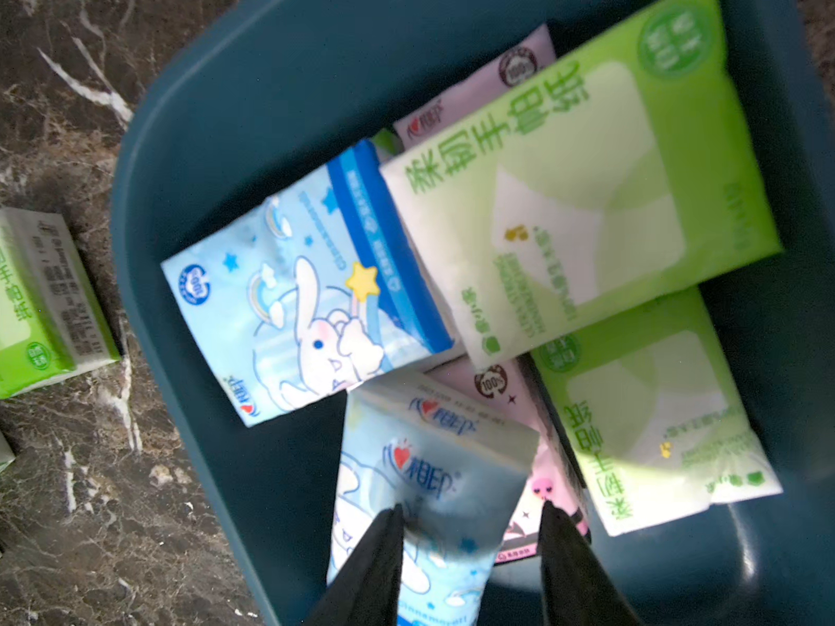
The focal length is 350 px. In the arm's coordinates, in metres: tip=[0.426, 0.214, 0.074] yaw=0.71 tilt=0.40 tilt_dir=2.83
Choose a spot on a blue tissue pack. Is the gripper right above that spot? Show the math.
Blue tissue pack: at (432, 477)
Where the gripper would land: (469, 520)
Offset right in the image ≈ -0.008 m
Offset up in the image ≈ 0.014 m
Image right, in the arm's axes = (cos(yaw), sin(yaw)) = (cos(0.71), sin(0.71)) = (0.758, 0.652)
Image up, in the arm's axes = (-sin(yaw), cos(yaw)) = (-0.652, 0.758)
Move = offset right × image right + offset up × image up = -0.008 × (0.758, 0.652) + 0.014 × (-0.652, 0.758) = (-0.015, 0.005) m
Goal = tip + move = (0.426, 0.214) + (-0.015, 0.005) = (0.411, 0.219) m
Length of the move = √((-0.015)² + 0.005²) = 0.016 m
Lined up (within 0.02 m)? 0.016 < 0.02, so yes
